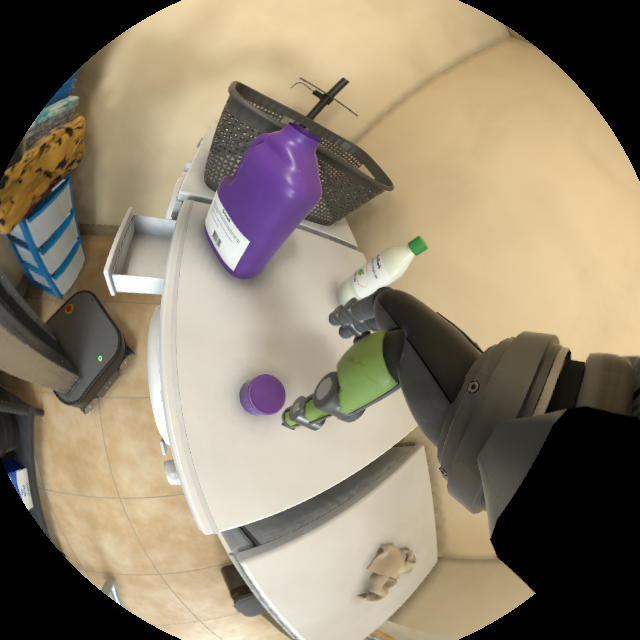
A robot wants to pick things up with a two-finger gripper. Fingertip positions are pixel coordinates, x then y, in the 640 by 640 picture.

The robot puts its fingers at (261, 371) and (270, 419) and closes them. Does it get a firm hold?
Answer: Yes

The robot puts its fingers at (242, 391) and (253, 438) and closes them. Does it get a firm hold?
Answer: No

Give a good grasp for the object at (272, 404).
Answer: [[252, 371], [265, 421]]

